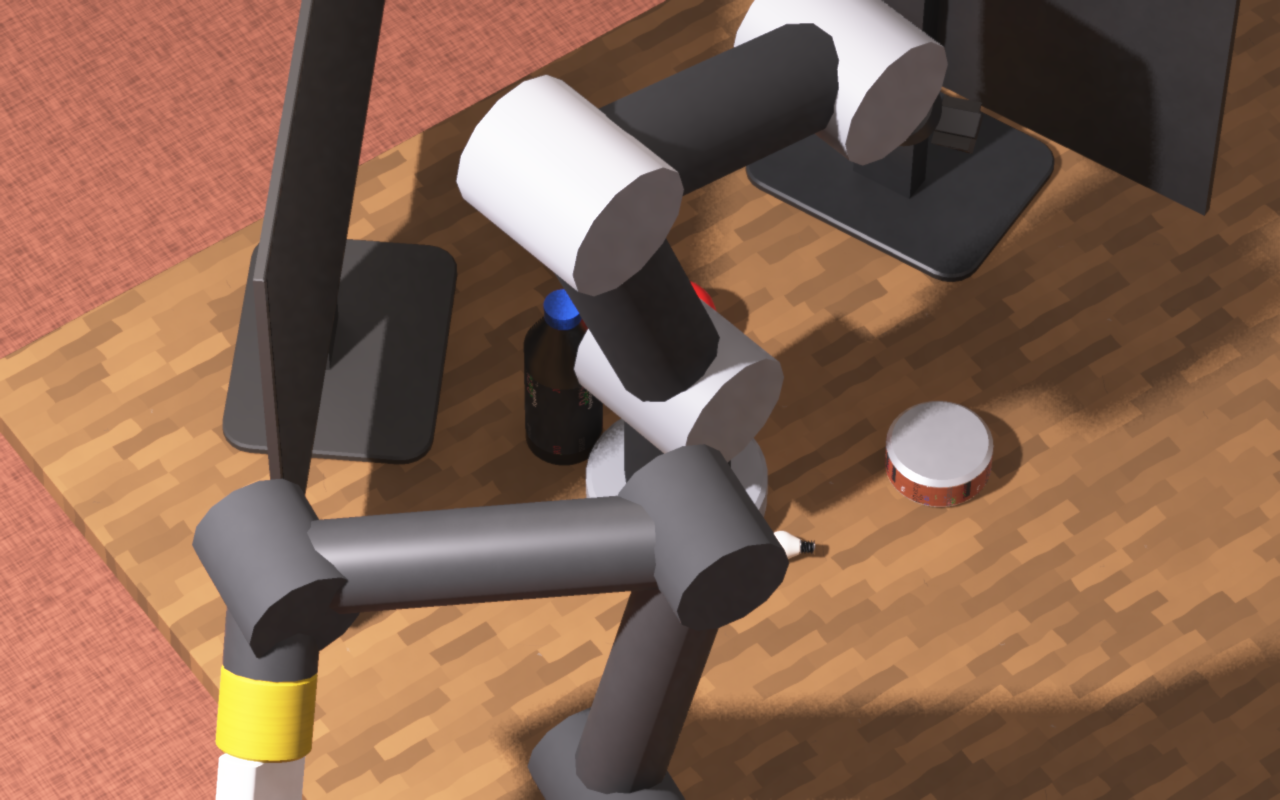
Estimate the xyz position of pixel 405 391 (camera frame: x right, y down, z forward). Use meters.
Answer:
(-0.189, -0.007, 4.197)

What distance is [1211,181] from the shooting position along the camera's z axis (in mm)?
4122

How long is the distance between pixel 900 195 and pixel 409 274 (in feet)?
1.355

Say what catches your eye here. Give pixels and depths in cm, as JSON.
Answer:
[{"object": "bottle", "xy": [558, 388], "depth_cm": 408.4}]

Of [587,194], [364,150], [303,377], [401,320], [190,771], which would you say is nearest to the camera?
[587,194]

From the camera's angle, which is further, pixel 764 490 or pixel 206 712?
pixel 206 712

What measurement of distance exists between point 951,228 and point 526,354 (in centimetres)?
42.2

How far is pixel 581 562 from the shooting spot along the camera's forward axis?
3558 millimetres

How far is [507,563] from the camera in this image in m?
3.563

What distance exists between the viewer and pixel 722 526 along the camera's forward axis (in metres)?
3.533

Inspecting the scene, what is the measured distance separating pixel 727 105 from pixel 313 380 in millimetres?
446

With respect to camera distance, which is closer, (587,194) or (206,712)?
(587,194)

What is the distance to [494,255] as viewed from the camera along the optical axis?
169.04 inches

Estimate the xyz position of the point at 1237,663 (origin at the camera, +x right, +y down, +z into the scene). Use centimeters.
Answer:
(46.4, 20.5, 405.5)

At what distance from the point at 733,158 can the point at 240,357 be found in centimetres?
60.7

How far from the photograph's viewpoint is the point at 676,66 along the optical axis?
14.492ft

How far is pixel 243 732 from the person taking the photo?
3.610 metres

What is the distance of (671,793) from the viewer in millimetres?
3740
